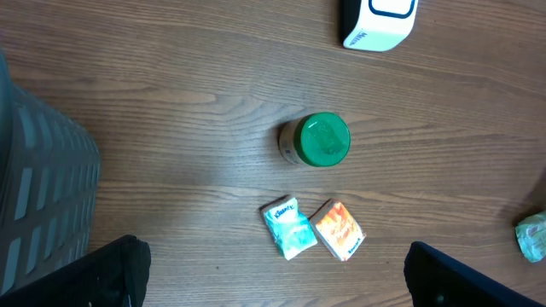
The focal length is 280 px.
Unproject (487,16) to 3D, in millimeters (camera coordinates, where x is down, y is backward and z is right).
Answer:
(-257, -513, 400)

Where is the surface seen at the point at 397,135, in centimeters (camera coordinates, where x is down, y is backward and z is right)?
(-3.1, -45.5, 20.3)

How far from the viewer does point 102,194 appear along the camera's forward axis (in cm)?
33.8

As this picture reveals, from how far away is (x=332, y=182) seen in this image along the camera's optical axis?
16.62 inches

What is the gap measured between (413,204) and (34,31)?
0.579 m

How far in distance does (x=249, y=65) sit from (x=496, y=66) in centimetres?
47.6

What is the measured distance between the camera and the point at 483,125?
1.664ft

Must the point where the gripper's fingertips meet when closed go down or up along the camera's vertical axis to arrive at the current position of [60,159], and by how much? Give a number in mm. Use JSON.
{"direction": "up", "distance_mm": 30}

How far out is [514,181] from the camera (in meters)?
0.529

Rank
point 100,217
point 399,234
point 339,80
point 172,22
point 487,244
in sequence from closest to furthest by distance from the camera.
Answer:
point 100,217 → point 172,22 → point 339,80 → point 399,234 → point 487,244

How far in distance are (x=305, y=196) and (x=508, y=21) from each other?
1.723ft

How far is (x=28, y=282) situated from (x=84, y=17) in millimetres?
310

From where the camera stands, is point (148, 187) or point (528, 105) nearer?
point (148, 187)

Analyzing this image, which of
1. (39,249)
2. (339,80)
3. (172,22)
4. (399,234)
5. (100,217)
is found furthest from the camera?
(399,234)

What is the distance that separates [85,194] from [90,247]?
0.103 meters

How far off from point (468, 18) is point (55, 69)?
657 millimetres

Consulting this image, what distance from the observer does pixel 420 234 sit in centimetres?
46.7

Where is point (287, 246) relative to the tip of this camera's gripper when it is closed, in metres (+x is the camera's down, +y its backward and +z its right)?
(0.091, -0.276, 0.019)

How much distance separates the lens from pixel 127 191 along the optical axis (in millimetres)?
346

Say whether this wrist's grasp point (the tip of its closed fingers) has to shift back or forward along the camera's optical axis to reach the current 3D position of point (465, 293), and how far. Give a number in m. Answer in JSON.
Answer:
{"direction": "back", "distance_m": 0.028}

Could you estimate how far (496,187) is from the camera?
1.691 feet

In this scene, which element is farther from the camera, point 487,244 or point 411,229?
point 487,244

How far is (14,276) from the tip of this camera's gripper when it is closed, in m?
0.144

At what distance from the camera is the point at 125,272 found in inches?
3.34

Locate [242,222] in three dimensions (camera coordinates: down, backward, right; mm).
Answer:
(94, -384, -43)

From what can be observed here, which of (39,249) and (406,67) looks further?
(406,67)

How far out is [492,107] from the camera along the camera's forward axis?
1.687 ft
